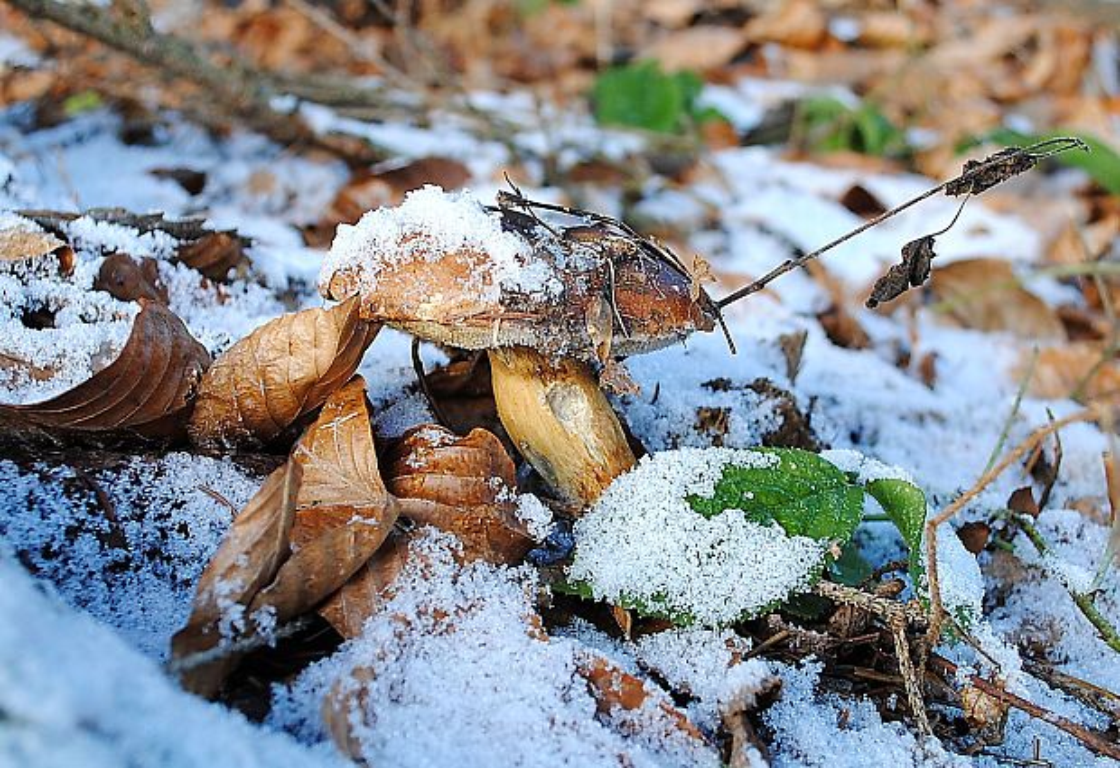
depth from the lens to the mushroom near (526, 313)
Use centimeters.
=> Roughly 28.1 centimeters
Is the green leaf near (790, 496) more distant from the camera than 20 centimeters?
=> Yes
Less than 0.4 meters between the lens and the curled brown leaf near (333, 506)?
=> Yes
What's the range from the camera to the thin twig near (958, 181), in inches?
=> Roughly 11.2 inches
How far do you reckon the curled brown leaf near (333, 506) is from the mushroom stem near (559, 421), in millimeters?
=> Roughly 57 millimeters
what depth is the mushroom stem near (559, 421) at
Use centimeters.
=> Roughly 30.9 centimeters
